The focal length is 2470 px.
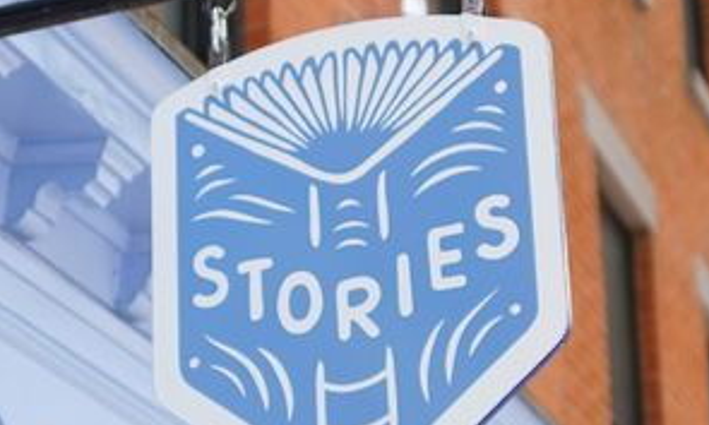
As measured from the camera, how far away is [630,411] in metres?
14.2

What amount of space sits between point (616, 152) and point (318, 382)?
8.95 meters

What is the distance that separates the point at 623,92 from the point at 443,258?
9.51 m

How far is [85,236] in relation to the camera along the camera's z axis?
7184mm

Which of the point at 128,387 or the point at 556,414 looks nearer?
the point at 128,387

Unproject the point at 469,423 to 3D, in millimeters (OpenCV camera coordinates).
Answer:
(229, 419, 4893)

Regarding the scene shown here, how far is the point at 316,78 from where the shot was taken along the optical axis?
532 cm

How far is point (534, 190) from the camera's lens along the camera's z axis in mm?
5002

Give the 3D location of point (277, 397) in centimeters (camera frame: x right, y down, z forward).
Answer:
(-16, 38, 509)

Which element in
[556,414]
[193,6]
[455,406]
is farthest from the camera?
[556,414]

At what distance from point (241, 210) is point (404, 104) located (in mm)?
421

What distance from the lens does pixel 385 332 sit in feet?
16.7

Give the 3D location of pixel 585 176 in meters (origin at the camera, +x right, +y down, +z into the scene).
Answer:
(1.21, -0.19, 12.97)

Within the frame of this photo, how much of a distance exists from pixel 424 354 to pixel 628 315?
31.3 ft

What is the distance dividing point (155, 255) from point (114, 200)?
1768mm

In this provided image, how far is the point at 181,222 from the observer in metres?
5.33

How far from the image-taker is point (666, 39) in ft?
51.9

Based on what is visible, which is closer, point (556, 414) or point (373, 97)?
point (373, 97)

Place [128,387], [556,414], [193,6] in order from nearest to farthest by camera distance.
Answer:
[128,387] < [193,6] < [556,414]

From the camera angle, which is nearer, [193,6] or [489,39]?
[489,39]

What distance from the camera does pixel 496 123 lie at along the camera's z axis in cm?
510

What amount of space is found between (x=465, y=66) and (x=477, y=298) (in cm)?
52

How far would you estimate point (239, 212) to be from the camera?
17.4 ft
